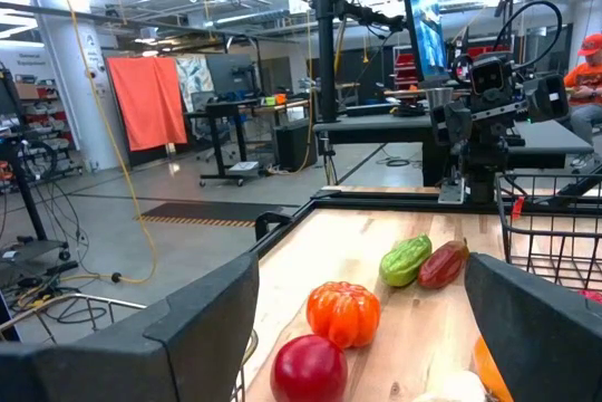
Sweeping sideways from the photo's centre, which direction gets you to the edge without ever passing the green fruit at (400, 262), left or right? left
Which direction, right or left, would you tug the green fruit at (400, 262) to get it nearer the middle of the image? left
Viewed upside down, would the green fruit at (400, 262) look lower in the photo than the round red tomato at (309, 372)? yes
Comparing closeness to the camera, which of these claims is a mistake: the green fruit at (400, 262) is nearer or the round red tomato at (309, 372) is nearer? the green fruit is nearer
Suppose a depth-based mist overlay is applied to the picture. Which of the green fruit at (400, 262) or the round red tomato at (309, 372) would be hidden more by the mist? the green fruit
